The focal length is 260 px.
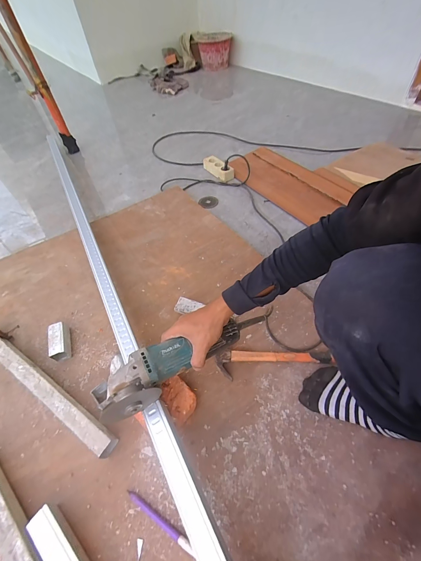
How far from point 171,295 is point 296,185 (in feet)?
2.19

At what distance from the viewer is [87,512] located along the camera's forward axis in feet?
1.49

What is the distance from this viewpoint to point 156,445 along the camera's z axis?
1.399 ft

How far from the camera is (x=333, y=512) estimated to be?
0.43 m

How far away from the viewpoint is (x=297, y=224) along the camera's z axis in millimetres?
893

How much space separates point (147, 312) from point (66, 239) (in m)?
0.44

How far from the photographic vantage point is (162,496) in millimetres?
460

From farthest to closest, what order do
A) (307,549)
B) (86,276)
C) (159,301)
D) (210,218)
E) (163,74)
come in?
(163,74), (210,218), (86,276), (159,301), (307,549)

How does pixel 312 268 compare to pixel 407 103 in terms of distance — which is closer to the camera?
pixel 312 268

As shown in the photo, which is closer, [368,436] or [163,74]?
[368,436]

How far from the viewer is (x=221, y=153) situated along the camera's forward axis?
1349 mm

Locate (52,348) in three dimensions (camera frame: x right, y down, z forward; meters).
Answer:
(-0.368, 0.158, 0.610)

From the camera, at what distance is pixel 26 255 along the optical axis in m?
0.86

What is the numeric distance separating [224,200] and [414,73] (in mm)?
1042

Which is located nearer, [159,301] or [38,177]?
[159,301]

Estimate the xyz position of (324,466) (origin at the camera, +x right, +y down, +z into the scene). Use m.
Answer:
(0.202, 0.330, 0.466)

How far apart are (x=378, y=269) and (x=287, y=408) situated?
417mm

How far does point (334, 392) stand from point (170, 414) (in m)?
0.32

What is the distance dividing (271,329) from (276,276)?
0.25 meters

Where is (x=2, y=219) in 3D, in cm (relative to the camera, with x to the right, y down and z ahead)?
(-83.6, -24.6, 105.6)

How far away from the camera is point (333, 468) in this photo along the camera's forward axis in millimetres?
463

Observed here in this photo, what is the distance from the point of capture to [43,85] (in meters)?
1.18

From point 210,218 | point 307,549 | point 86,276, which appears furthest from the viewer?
point 210,218
